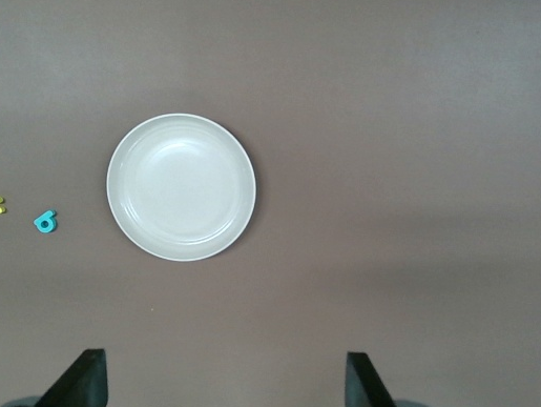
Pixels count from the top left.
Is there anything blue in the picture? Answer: Yes, there is a small blue piece on the left side.
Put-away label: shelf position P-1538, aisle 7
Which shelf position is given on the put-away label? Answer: The shelf position is P-1538.
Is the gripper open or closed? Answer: The gripper is open.
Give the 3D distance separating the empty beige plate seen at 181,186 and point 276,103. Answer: Just about 17.1 cm.
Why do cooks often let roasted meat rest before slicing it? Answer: Resting helps the meat hold on to more of its juices when it is cut.
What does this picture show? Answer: It shows an empty white round plate on a plain grey-brown surface, with a small blue letter-shaped piece and a bit of something yellow to its left, and two dark gripper fingers at the bottom edge.
